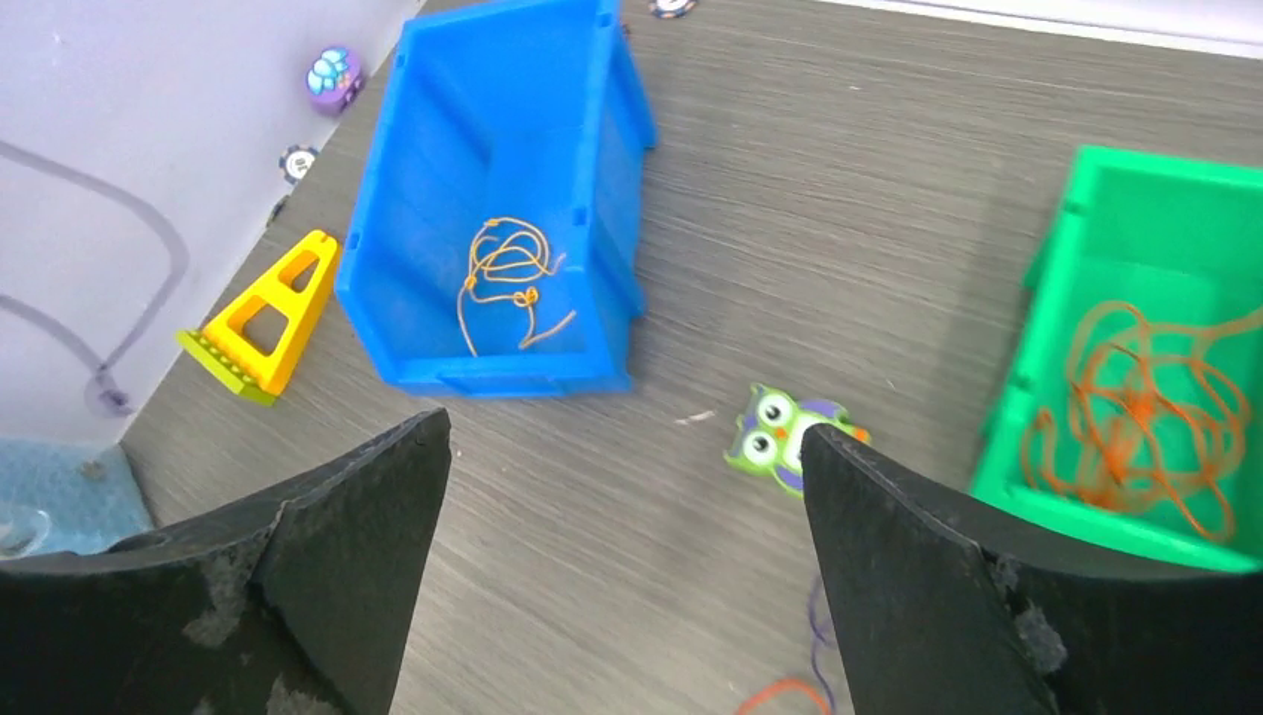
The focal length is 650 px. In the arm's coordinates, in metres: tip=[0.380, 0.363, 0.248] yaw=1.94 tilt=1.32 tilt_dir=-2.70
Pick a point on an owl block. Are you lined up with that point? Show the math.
Owl block: at (764, 453)
Where the gripper would land if it went straight down: (751, 558)
Gap right in the picture ≈ 0.014 m
Gap up in the picture ≈ 0.053 m
Picture right, in the arm's axes = (cos(yaw), sin(yaw)) = (cos(1.94), sin(1.94)) = (-0.361, 0.933)
Picture up, in the arm's axes = (-sin(yaw), cos(yaw)) = (-0.933, -0.361)
Move = gap right × picture right + gap up × picture up = 0.014 × (-0.361, 0.933) + 0.053 × (-0.933, -0.361) = (-0.055, -0.006) m
Target = tip + move = (0.380, 0.363) + (-0.055, -0.006) = (0.325, 0.357) m
Length of the move = √((-0.055)² + (-0.006)²) = 0.055 m
Lined up (within 0.02 m)? 0.055 ≥ 0.02, so no
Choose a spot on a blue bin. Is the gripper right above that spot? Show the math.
Blue bin: at (514, 137)
Where the gripper would land if it went straight down: (751, 558)
Gap right in the picture ≈ -0.159 m
Gap up in the picture ≈ 0.322 m
Picture right, in the arm's axes = (cos(yaw), sin(yaw)) = (cos(1.94), sin(1.94)) = (-0.361, 0.933)
Picture up, in the arm's axes = (-sin(yaw), cos(yaw)) = (-0.933, -0.361)
Move = gap right × picture right + gap up × picture up = -0.159 × (-0.361, 0.933) + 0.322 × (-0.933, -0.361) = (-0.243, -0.265) m
Target = tip + move = (0.380, 0.363) + (-0.243, -0.265) = (0.137, 0.098) m
Length of the move = √((-0.243)² + (-0.265)²) = 0.360 m
Lined up (within 0.02 m)? 0.360 ≥ 0.02, so no
